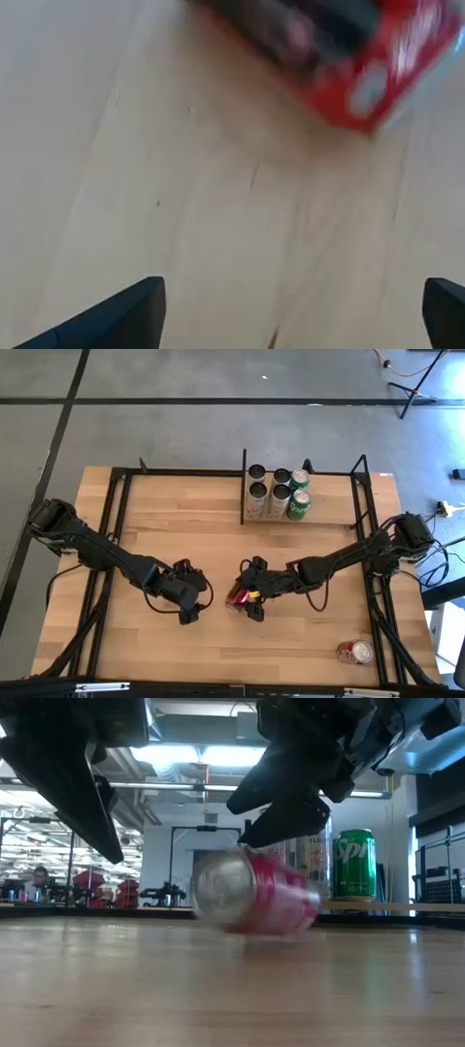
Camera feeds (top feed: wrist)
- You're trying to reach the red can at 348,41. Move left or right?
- I'd say right.
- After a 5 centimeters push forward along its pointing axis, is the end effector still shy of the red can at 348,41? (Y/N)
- Y
